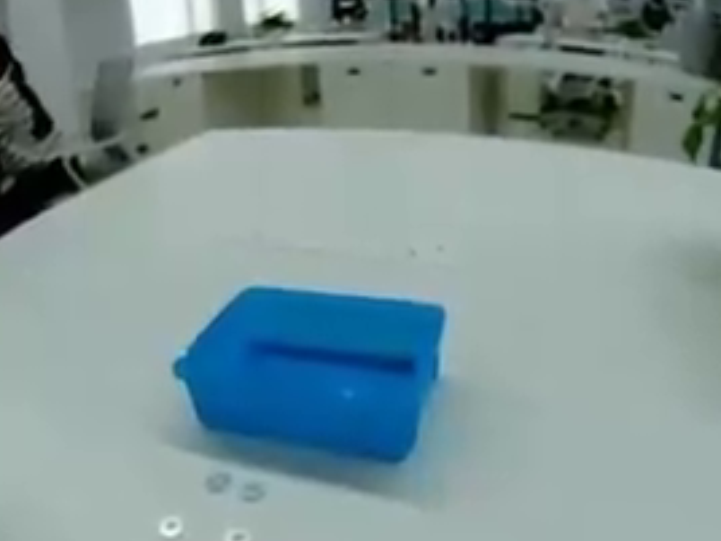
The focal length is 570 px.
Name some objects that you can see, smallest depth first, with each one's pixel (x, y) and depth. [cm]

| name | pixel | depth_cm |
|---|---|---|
| blue plastic box | [329, 372] | 43.9 |
| gray chair | [108, 114] | 217.3 |

